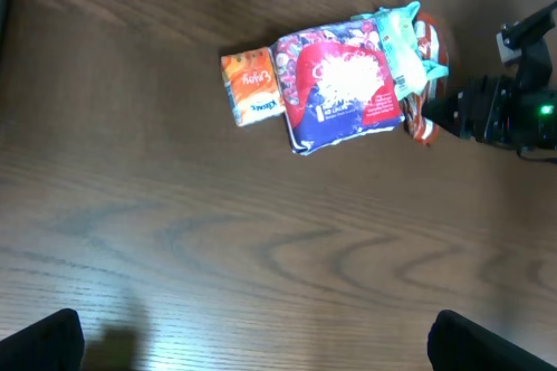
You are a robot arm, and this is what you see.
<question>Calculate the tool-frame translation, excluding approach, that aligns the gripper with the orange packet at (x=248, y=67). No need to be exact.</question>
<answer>1cm left, then 3cm up</answer>
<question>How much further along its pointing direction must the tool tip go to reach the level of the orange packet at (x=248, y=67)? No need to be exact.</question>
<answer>34cm</answer>
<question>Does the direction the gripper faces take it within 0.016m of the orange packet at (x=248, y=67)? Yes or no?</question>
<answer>no</answer>
